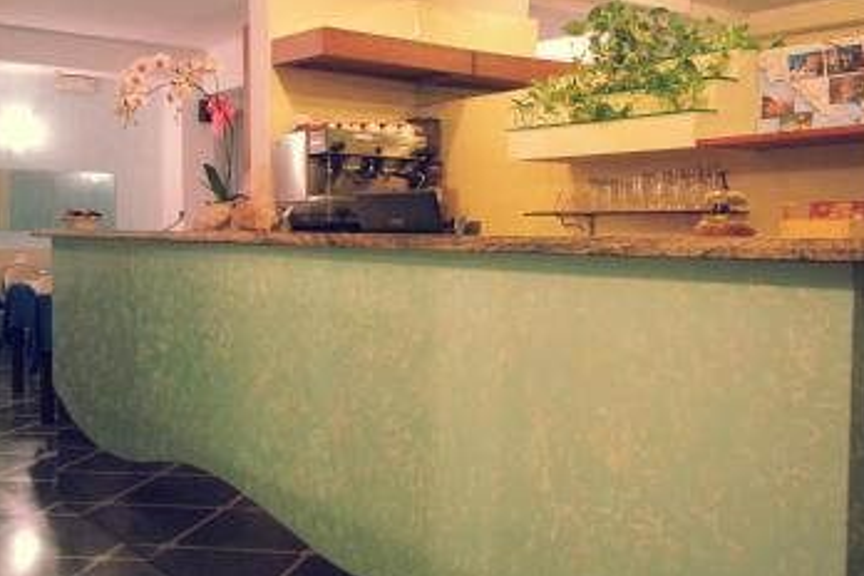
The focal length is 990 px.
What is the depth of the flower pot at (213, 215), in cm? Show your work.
Opposite edges: (192, 216), (230, 216)
True span ≈ 15.7 cm
Span in the image = 230 − 192 = 38 px
Depth = focal length × true span / span in the image = 990 × 15.7 / 38 = 409.0 cm
